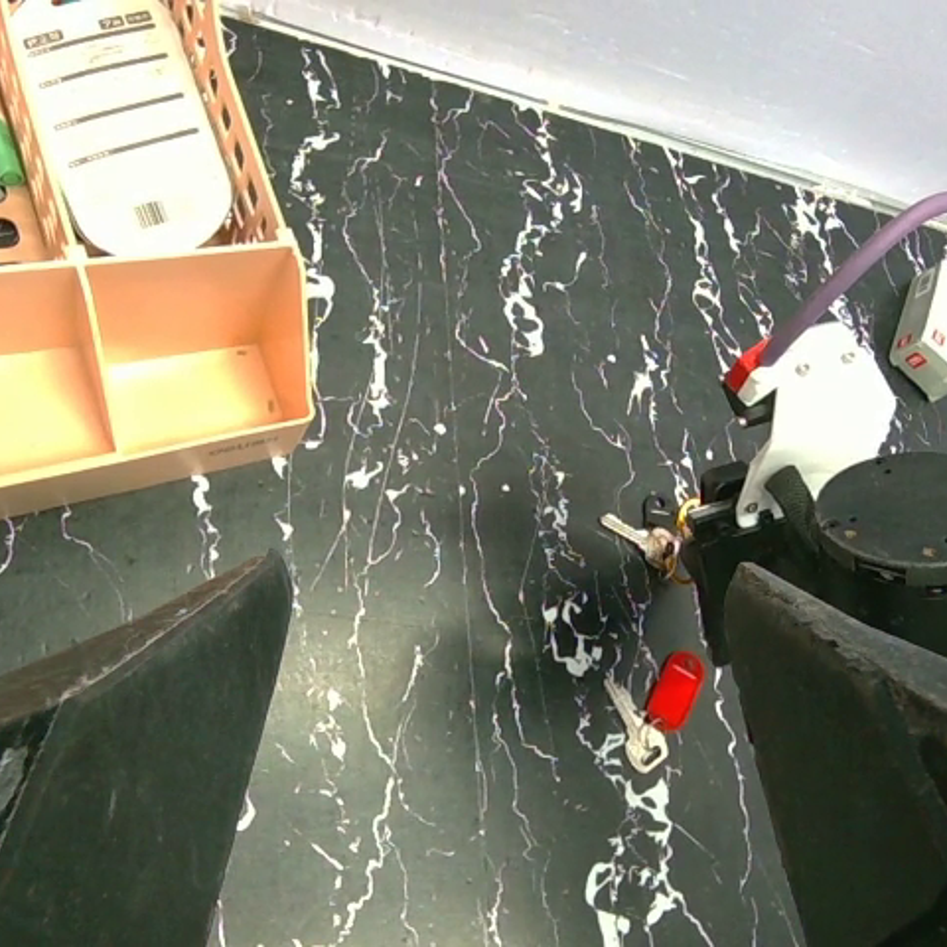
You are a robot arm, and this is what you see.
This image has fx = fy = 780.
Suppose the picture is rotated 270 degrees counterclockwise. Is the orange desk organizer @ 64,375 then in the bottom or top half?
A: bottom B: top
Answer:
B
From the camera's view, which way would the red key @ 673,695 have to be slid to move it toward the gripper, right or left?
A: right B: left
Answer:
B
